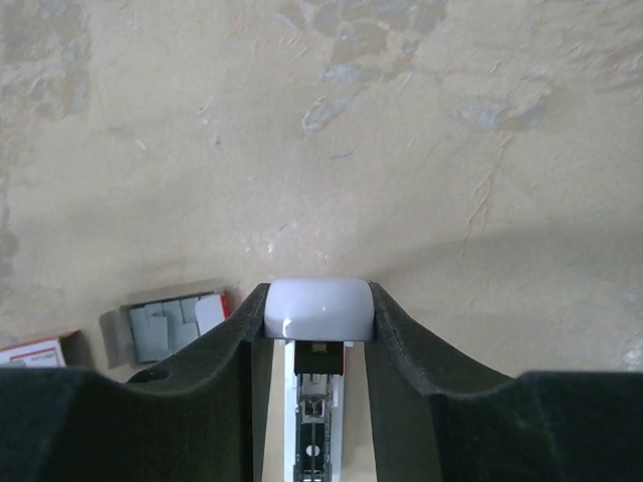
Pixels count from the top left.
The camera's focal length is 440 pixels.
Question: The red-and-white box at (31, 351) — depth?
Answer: Around 0.281 meters.

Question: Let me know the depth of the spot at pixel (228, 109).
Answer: Around 0.248 meters.

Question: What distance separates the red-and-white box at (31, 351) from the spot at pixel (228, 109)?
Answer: Around 0.203 meters.

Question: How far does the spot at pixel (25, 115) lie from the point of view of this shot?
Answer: Around 0.293 meters.

